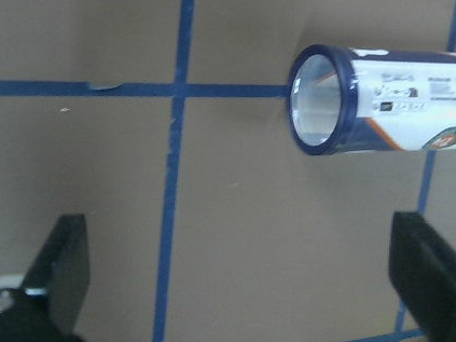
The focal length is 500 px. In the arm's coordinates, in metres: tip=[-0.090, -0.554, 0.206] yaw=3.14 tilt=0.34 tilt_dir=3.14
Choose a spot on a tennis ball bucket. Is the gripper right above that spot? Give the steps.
Tennis ball bucket: pixel (357, 99)
Spot straight below the gripper: (127, 103)
Gap right in the picture ≈ 0.135 m
Gap up in the picture ≈ 0.005 m
Picture right, in the arm's axes = (cos(yaw), sin(yaw)) = (cos(3.14), sin(3.14)) = (-1.000, 0.002)
Picture up, in the arm's axes = (-sin(yaw), cos(yaw)) = (-0.002, -1.000)
Move = gap right × picture right + gap up × picture up = 0.135 × (-1.000, 0.002) + 0.005 × (-0.002, -1.000) = (-0.135, -0.005) m
Goal = tip + move = (-0.090, -0.554) + (-0.135, -0.005) = (-0.225, -0.559) m
Length of the move = √((-0.135)² + (-0.005)²) = 0.135 m
Lined up (within 0.02 m)? 0.135 ≥ 0.02, so no
